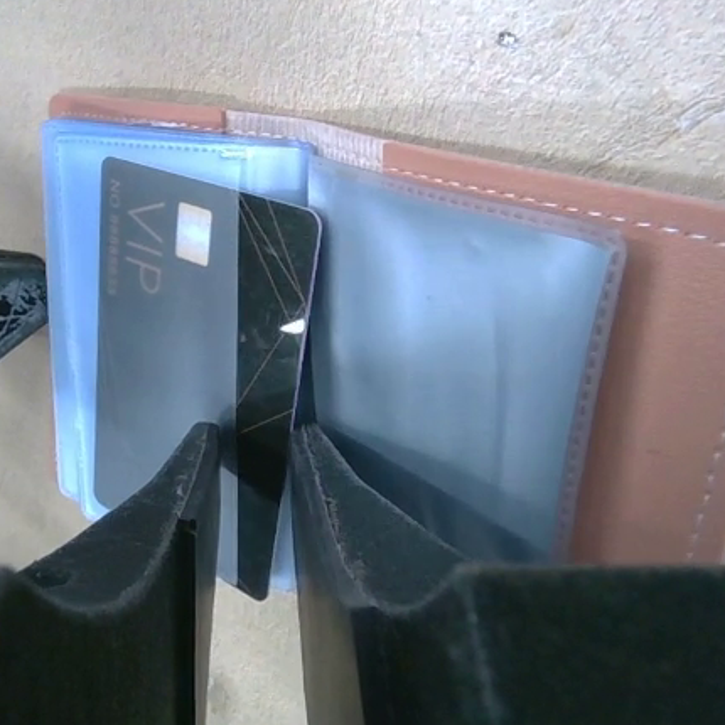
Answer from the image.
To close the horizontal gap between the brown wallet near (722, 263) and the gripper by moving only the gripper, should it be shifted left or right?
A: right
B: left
A
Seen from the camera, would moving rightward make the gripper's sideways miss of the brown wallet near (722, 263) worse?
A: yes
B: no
B
